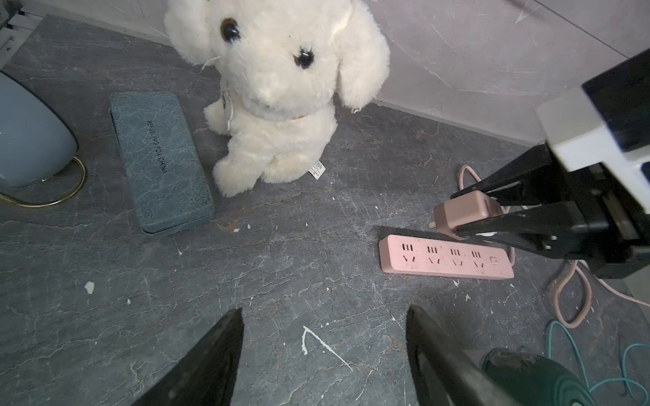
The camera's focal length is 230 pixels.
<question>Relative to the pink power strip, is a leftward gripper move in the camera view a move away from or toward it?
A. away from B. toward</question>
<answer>A. away from</answer>
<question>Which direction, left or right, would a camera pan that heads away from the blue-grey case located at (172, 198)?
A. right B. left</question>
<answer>A. right</answer>
